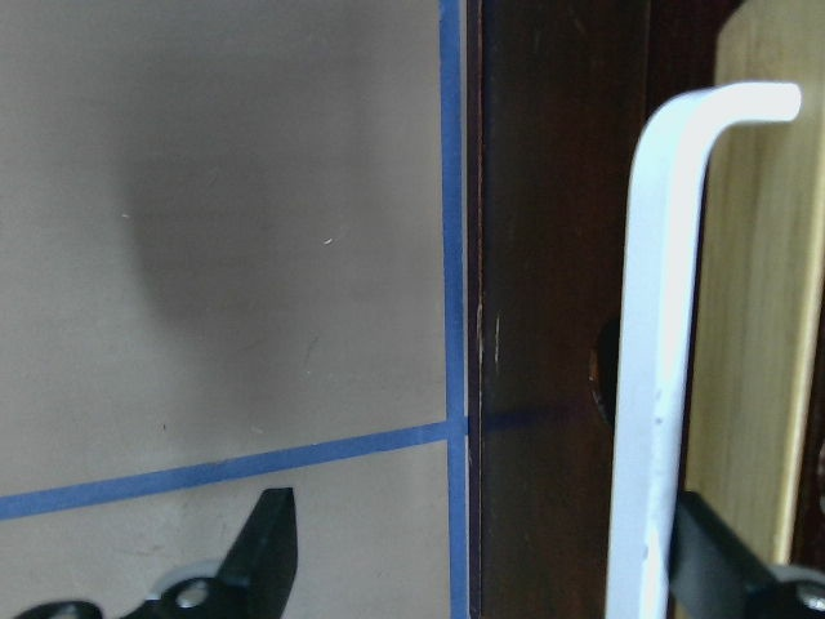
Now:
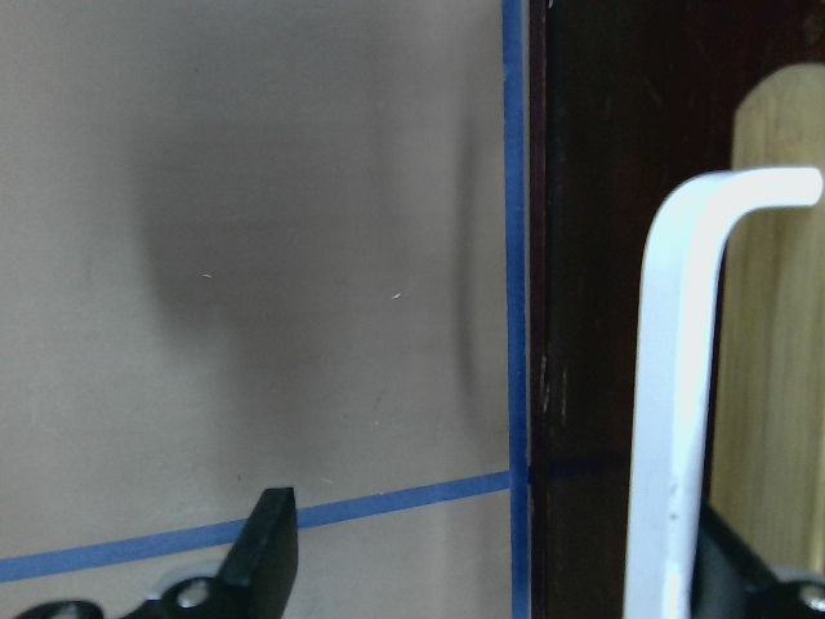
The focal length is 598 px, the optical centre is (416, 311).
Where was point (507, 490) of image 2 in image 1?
[444, 441]
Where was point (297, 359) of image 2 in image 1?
[223, 305]
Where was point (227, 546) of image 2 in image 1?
[154, 496]
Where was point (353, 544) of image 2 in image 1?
hidden
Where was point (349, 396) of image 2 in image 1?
[280, 344]
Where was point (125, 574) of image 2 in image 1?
[46, 525]
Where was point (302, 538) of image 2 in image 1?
[233, 488]
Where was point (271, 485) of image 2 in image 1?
[199, 435]
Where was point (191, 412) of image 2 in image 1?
[111, 358]
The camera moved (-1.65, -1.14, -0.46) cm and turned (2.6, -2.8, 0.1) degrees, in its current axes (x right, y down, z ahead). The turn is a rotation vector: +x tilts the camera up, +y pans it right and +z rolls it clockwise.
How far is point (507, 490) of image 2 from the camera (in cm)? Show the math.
Same point in image 1: (444, 441)
Lens distortion: small
Corrected for the turn = (444, 441) rotated by (-2.6, 2.8, -0.1) degrees = (474, 470)
Disparity in x = 474 − 507 = -33 px
Pixels from centre = 474 − 416 = 58 px
Depth = (focal length × move right − pixels from centre × move ahead) ÷ disparity = (598 × (-1.65) − 58 × (-0.46)) ÷ (-33) = (-986.7 − (-26.68)) ÷ (-33) = -960.02 ÷ (-33) = 29.1 cm
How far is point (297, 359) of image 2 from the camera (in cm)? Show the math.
Same point in image 1: (223, 305)
Lens distortion: small
Corrected for the turn = (223, 305) rotated by (-2.6, 2.8, -0.1) degrees = (255, 332)
Disparity in x = 255 − 297 = -42 px
Pixels from centre = 255 − 416 = -161 px
Depth = (focal length × move right − pixels from centre × move ahead) ÷ disparity = (598 × (-1.65) − (-161) × (-0.46)) ÷ (-42) = (-986.7 − 74.06) ÷ (-42) = -1060.76 ÷ (-42) = 25.3 cm
